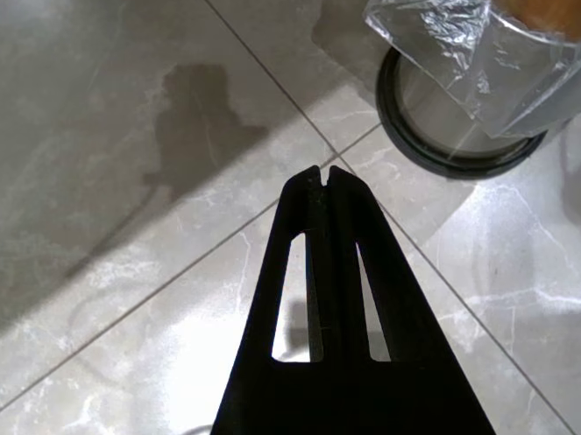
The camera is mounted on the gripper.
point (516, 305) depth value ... 70.2 cm
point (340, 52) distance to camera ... 78.5 cm
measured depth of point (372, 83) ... 77.2 cm
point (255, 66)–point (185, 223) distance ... 24.0 cm
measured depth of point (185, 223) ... 72.2 cm
